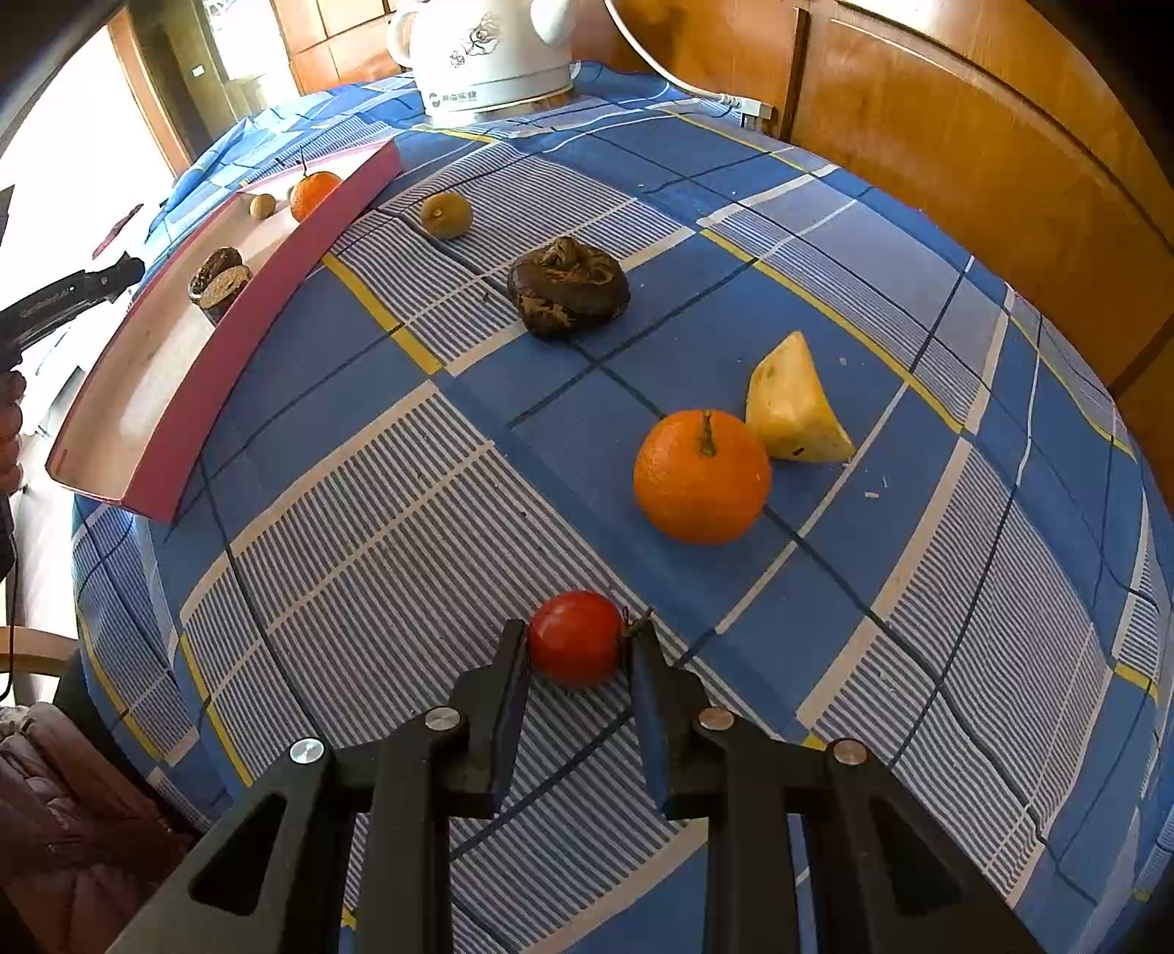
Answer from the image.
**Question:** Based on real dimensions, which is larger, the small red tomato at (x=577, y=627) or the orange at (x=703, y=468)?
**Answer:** the orange

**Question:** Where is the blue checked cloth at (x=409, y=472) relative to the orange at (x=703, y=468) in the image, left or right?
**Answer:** left

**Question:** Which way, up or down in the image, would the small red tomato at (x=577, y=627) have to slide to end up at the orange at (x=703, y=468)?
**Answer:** up

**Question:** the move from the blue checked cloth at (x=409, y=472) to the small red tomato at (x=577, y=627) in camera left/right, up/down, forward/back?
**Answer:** right by 2.3 inches, down by 1.7 inches and back by 1.5 inches

